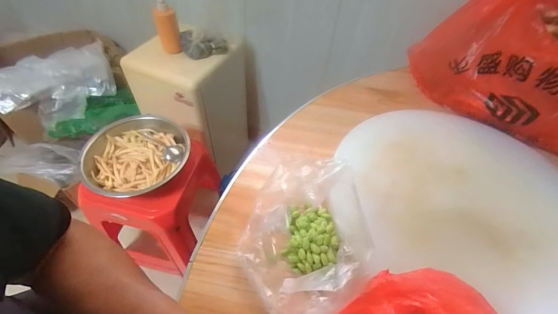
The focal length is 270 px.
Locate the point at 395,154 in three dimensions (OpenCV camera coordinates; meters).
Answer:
(0.203, -0.005, 0.477)

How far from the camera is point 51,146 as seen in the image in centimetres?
111.3

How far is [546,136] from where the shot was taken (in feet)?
1.64

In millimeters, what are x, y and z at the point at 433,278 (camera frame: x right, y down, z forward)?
(158, 124, 284)

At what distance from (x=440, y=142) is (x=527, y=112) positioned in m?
0.15

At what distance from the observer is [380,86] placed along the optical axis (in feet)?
2.11

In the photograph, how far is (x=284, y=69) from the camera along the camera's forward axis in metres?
1.20

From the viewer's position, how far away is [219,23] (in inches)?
34.40

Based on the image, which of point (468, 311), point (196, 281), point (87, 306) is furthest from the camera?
point (196, 281)

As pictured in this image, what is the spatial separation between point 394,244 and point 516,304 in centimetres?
15.3

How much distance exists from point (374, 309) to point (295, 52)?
103.5 cm

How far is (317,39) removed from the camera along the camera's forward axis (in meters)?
1.07

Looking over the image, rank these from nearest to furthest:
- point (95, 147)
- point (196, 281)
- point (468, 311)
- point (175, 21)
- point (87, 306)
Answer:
point (468, 311)
point (87, 306)
point (196, 281)
point (95, 147)
point (175, 21)

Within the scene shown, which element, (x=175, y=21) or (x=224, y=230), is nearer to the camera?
(x=224, y=230)

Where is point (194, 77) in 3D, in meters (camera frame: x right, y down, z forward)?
(-0.270, -0.254, 0.859)

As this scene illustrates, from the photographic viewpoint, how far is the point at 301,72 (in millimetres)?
1257

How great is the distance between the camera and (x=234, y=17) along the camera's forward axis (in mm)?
854

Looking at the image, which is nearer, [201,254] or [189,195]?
[201,254]

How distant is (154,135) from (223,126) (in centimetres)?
24.9

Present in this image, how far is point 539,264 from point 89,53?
156.4 cm

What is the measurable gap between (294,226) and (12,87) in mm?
1332

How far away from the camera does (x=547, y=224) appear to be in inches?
16.58

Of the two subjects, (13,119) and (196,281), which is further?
(13,119)
